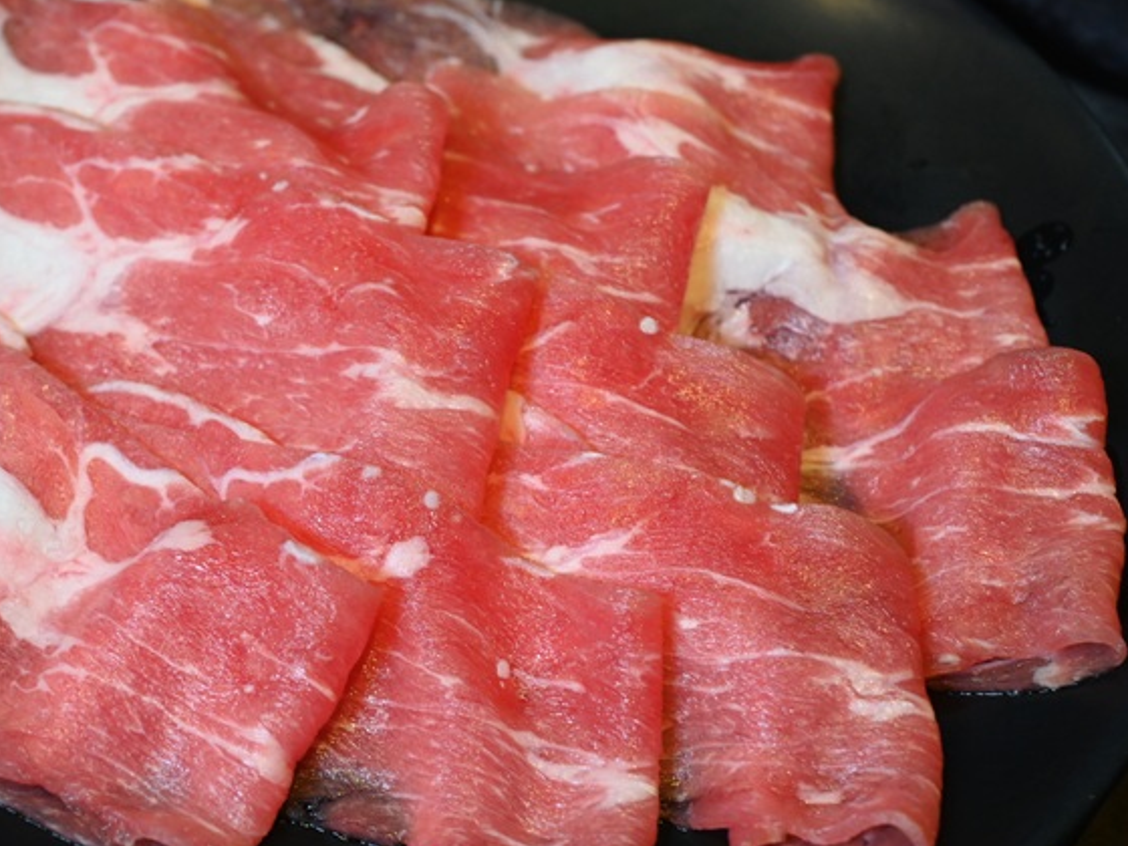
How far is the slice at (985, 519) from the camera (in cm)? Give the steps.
Opposite edges: (1003, 353), (1001, 690)
Physical span ≈ 5.3 cm
Apparent span = √((1003 − 1001)² + (690 − 353)²) = 337 px
Focal length ≈ 2350 px
Depth = focal length × physical span / apparent span = 2350 × 5.3 / 337 = 37.0 cm
